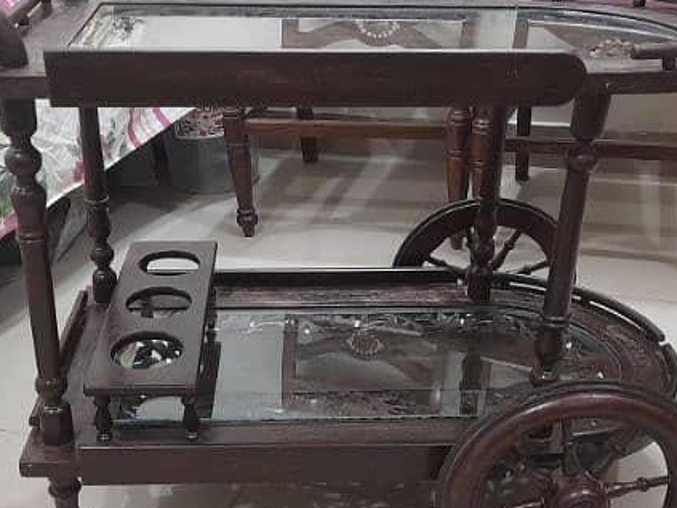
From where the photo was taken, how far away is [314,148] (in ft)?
7.13

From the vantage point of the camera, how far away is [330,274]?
1.24 m

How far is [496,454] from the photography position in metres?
0.89

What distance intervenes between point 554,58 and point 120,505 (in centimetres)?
72

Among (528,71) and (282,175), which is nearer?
(528,71)

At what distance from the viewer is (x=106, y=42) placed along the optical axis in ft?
2.82

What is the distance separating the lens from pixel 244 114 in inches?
69.5

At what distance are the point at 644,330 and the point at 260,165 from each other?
1170mm

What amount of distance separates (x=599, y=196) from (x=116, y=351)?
1.30 meters

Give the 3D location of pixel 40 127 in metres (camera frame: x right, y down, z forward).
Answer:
(-0.45, -0.19, 1.43)

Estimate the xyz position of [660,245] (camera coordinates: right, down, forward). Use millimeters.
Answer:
(601, -14, 1749)

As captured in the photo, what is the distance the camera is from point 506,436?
0.88 metres

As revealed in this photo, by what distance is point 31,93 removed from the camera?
79cm

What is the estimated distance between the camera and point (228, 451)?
930 millimetres

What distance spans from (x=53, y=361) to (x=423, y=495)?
466 millimetres

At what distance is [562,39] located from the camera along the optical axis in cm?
92

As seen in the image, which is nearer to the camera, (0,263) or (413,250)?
(413,250)

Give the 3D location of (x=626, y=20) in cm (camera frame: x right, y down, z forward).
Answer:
(31, -25, 100)

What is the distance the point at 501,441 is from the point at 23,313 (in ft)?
3.07

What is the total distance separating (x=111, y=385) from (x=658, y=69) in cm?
58

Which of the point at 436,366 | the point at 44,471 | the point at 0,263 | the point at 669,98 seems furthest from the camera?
the point at 669,98

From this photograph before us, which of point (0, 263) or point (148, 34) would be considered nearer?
point (148, 34)

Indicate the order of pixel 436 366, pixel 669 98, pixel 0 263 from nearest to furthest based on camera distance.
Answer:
1. pixel 436 366
2. pixel 0 263
3. pixel 669 98
